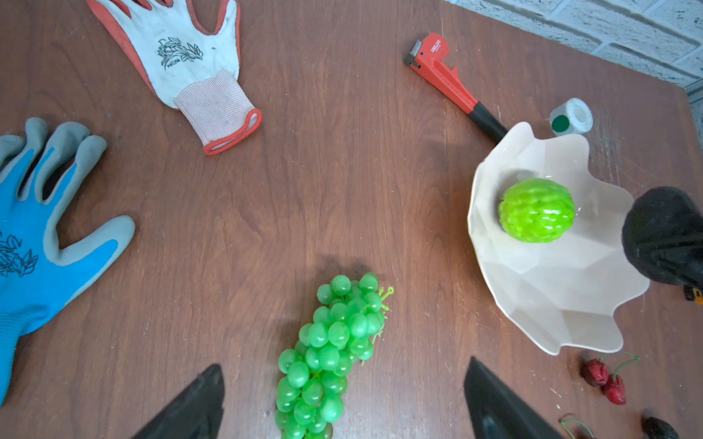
How far does the camera sit from pixel x=36, y=351?
Answer:
206 mm
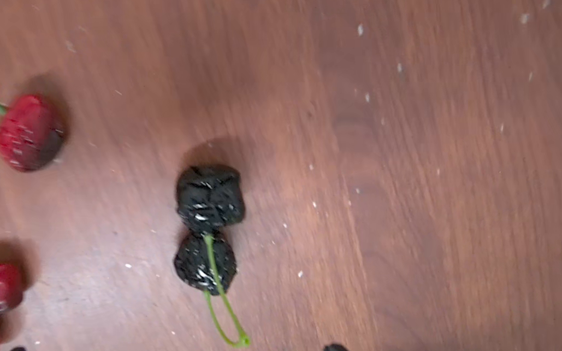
How far does the camera sit from pixel x=357, y=234?
Answer:
201 mm
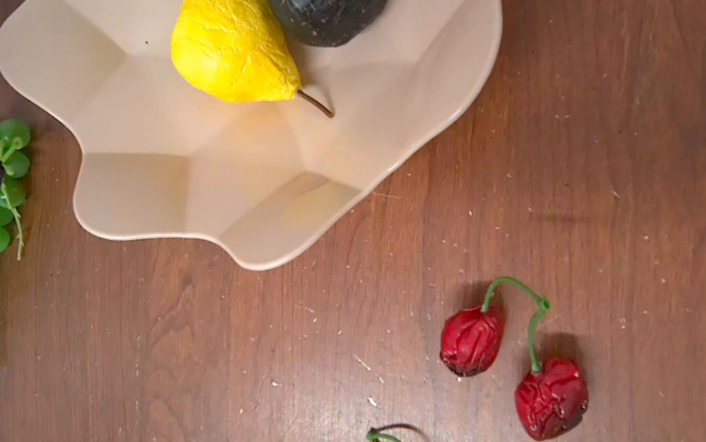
How far does the camera sit from pixel x=221, y=287?
Answer:
271 mm
